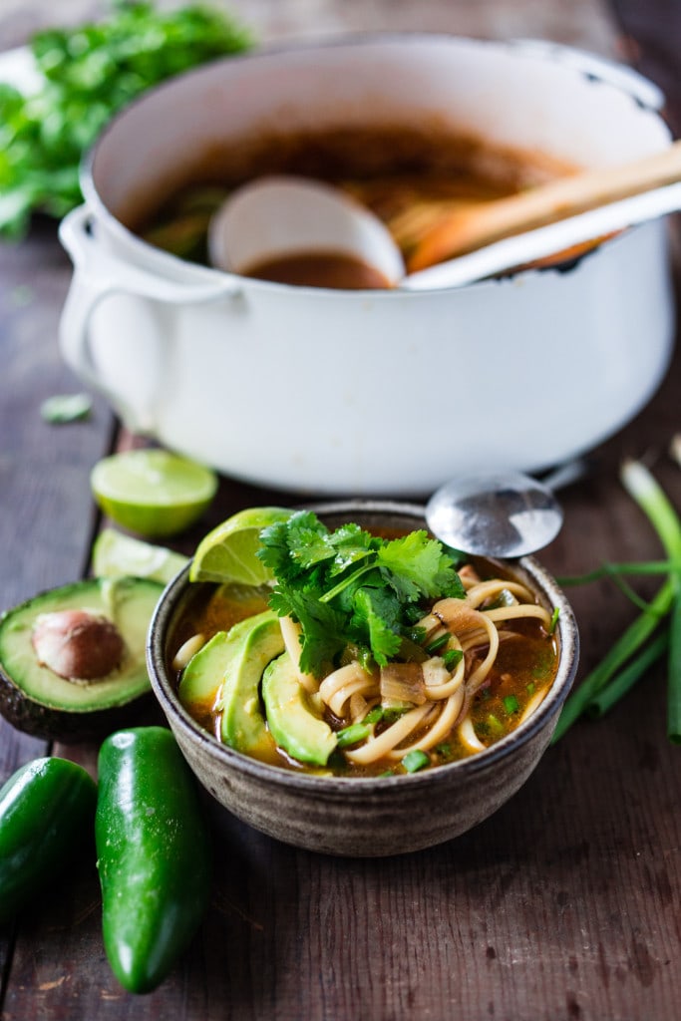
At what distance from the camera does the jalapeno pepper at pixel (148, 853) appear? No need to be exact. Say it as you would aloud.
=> Twenty inches
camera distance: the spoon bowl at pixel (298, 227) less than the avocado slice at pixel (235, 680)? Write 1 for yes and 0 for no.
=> 0
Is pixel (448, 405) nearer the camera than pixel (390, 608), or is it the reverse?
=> Pixel (390, 608)
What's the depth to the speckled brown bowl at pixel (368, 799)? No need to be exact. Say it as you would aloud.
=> Nineteen inches
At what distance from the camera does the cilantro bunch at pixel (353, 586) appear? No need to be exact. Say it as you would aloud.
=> Twenty-one inches
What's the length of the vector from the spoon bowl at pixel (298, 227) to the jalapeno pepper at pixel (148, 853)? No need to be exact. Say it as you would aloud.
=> Sixteen inches
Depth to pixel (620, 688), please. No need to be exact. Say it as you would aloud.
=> Twenty-four inches
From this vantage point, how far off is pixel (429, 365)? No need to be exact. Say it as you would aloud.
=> Twenty-five inches
